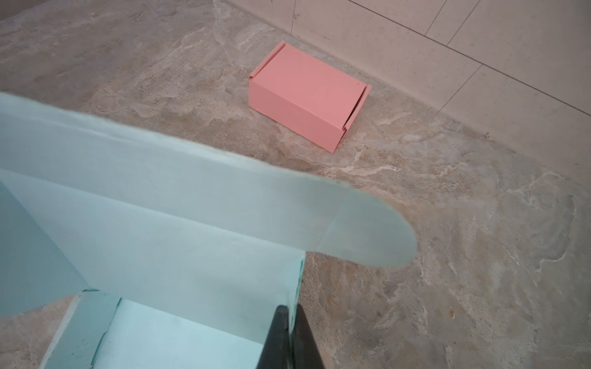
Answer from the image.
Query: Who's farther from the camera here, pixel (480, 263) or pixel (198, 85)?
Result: pixel (198, 85)
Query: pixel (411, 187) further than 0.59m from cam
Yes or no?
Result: no
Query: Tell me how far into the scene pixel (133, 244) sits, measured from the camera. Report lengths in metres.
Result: 0.114m
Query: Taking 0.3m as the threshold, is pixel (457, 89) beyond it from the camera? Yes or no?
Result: yes
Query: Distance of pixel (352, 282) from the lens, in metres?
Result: 0.239m
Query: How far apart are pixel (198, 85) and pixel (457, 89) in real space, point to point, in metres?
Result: 0.443m
